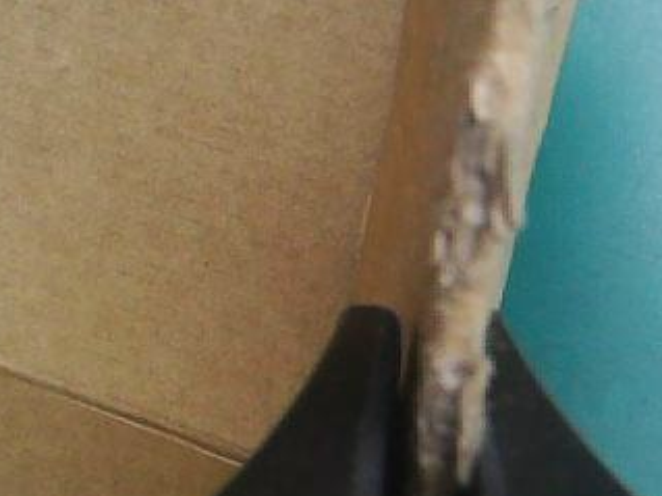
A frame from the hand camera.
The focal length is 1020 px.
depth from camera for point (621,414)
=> I'd estimate 33.2 cm.
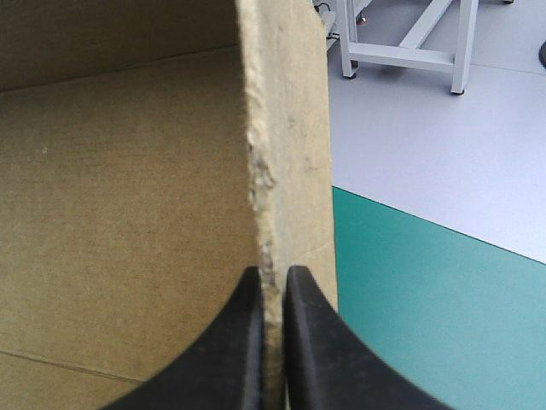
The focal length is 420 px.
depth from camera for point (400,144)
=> I'd estimate 204.7 cm.
